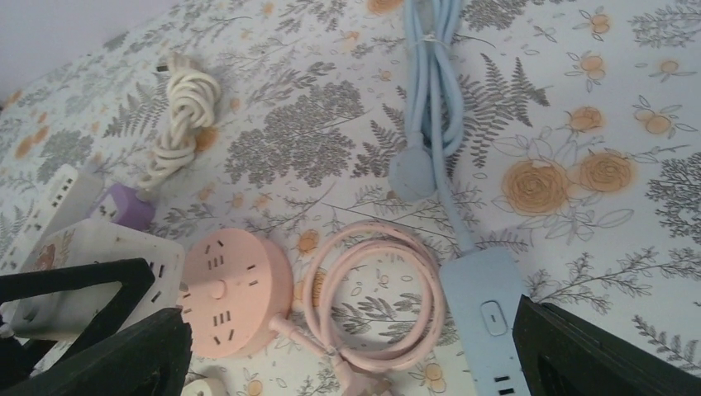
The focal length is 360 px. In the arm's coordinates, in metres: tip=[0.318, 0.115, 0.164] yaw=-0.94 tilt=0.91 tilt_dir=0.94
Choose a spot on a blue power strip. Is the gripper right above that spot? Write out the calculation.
Blue power strip: pixel (488, 330)
Where the gripper would land: (451, 341)
Gap right in the picture ≈ 0.025 m
Gap up in the picture ≈ 0.004 m
Picture right, in the arm's axes = (cos(yaw), sin(yaw)) = (cos(-0.94), sin(-0.94)) = (0.590, -0.808)
Picture up, in the arm's axes = (-sin(yaw), cos(yaw)) = (0.808, 0.590)
Move = gap right × picture right + gap up × picture up = 0.025 × (0.590, -0.808) + 0.004 × (0.808, 0.590) = (0.018, -0.018) m
Goal = tip + move = (0.318, 0.115) + (0.018, -0.018) = (0.336, 0.097) m
Distance to move = √(0.018² + (-0.018)²) = 0.025 m
Lined up (within 0.02 m)? 0.025 ≥ 0.02, so no
